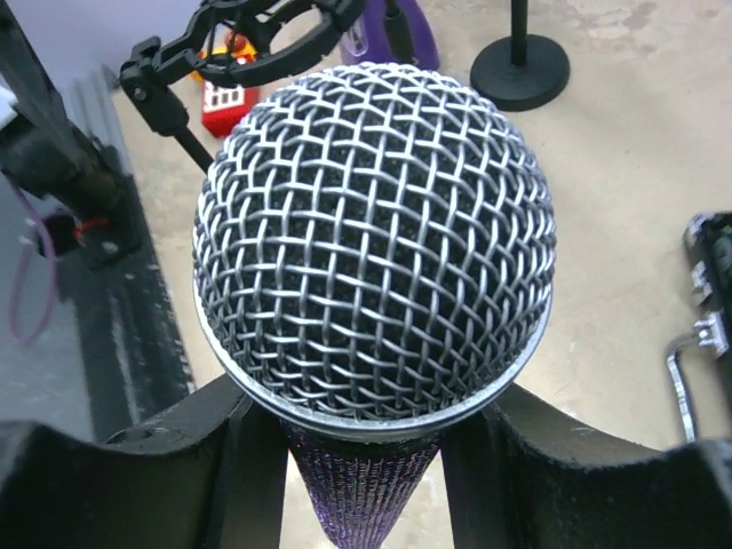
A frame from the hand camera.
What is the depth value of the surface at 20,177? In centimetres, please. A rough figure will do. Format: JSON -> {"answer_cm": 52}
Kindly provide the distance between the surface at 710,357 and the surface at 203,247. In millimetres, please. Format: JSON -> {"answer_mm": 433}
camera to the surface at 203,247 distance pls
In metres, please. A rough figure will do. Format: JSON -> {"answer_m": 0.08}
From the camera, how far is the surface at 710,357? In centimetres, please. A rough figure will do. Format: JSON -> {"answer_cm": 38}
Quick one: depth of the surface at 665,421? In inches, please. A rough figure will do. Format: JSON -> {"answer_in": 15}
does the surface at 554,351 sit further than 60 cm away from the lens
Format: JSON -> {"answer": false}
